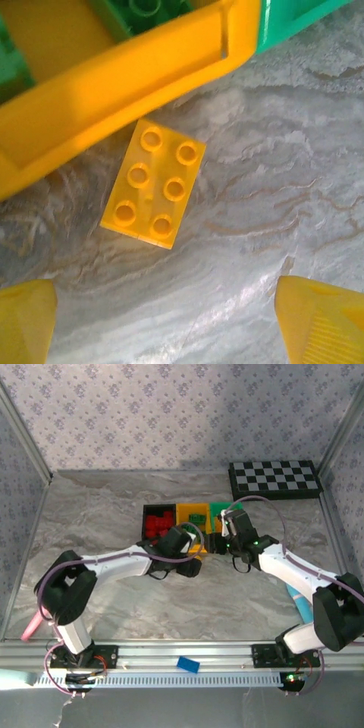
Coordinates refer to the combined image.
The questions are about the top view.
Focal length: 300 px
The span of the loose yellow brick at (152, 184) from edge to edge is 32 millimeters.
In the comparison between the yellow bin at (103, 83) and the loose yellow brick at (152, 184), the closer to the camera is the yellow bin.
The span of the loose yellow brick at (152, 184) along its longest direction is 48 millimeters.
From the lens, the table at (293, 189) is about 159 millimeters away.
